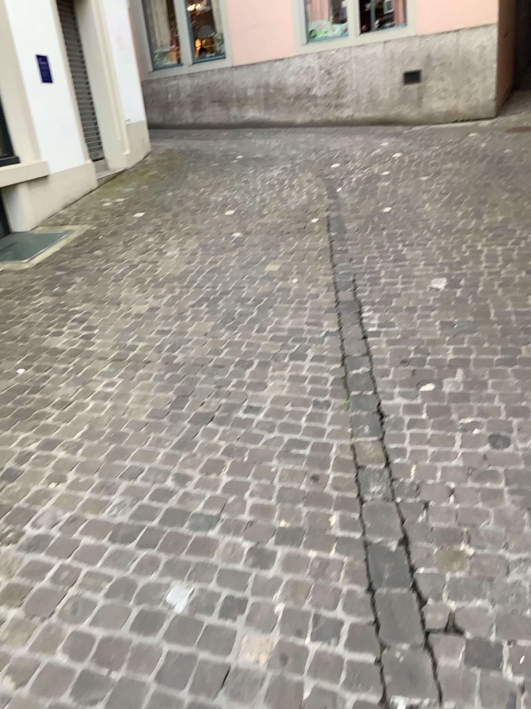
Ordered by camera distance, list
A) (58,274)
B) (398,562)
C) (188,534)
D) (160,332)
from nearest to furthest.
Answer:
(398,562) → (188,534) → (160,332) → (58,274)

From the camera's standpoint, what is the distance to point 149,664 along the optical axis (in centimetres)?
157

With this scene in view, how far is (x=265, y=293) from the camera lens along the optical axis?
3803 mm

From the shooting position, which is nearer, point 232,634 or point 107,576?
point 232,634

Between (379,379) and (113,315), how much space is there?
5.83 ft

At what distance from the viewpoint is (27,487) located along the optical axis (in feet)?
7.45

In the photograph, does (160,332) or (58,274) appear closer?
(160,332)

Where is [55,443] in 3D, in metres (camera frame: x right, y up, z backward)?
(-0.89, -0.41, -2.53)

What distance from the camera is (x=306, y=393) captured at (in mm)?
2721

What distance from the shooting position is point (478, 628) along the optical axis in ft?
5.19

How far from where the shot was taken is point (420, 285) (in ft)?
11.9

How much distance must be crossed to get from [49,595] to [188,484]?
60 centimetres

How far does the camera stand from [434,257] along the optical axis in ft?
13.1

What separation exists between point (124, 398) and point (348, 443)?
110 centimetres

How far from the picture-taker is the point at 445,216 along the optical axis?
4707mm

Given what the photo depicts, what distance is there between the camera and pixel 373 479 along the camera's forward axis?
217 cm

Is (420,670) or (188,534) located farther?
(188,534)

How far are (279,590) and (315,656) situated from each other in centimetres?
24

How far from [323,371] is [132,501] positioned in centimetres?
115

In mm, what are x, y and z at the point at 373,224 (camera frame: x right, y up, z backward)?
(889, 996, -4820)

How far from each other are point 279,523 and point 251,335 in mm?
1440

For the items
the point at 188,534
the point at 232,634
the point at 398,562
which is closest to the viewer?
the point at 232,634

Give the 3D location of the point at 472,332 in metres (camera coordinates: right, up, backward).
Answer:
(1.06, 0.07, -3.01)
